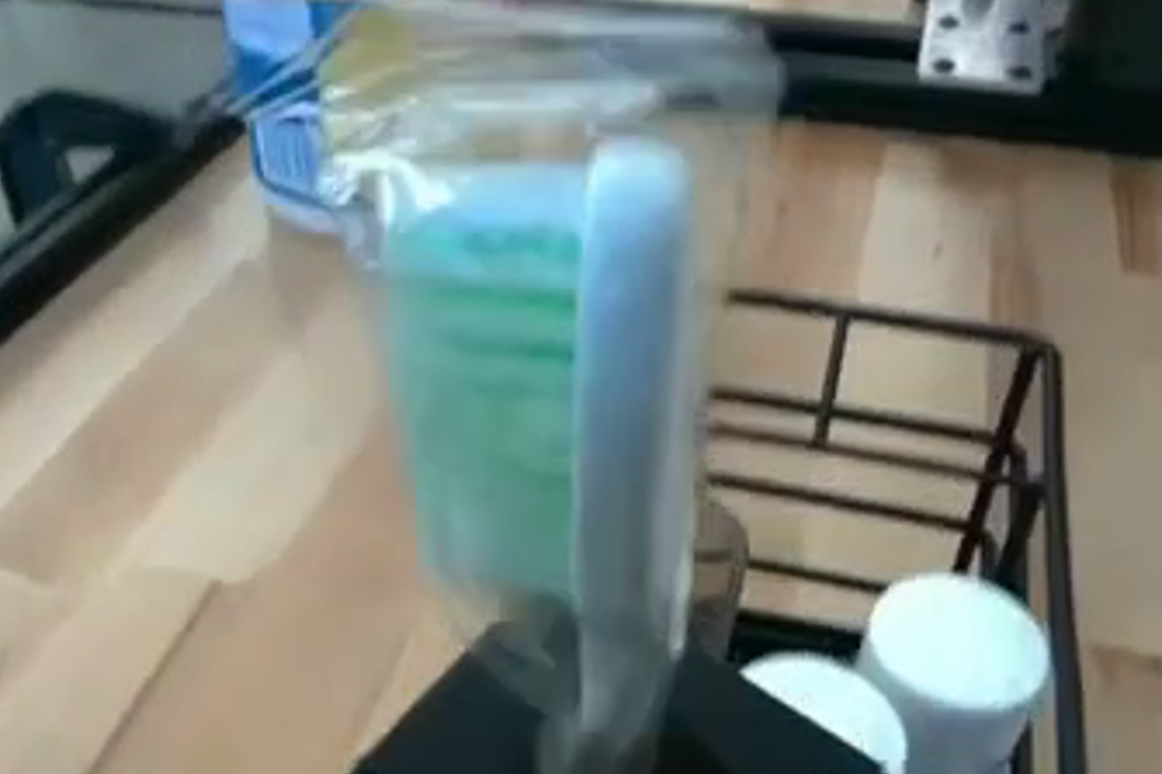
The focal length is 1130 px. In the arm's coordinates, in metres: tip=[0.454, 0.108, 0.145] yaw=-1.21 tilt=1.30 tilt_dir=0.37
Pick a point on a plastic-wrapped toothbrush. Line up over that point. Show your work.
Plastic-wrapped toothbrush: pixel (560, 366)
Spot straight below the gripper: (585, 675)
Gap right in the picture ≈ -0.004 m
Gap up in the picture ≈ -0.005 m, after correcting for the viewing angle (in raw pixels, the point is above the landing spot)
Picture right, in the arm's axes = (cos(yaw), sin(yaw)) = (cos(-1.21), sin(-1.21)) = (0.353, -0.936)
Picture up, in the arm's axes = (-sin(yaw), cos(yaw)) = (0.936, 0.353)
Move = gap right × picture right + gap up × picture up = -0.004 × (0.353, -0.936) + (-0.005) × (0.936, 0.353) = (-0.006, 0.002) m
Target = tip + move = (0.454, 0.108) + (-0.006, 0.002) = (0.448, 0.110) m
Distance to move = √((-0.006)² + 0.002²) = 0.006 m
Lined up to begin with (within 0.02 m)? 0.006 < 0.02, so yes
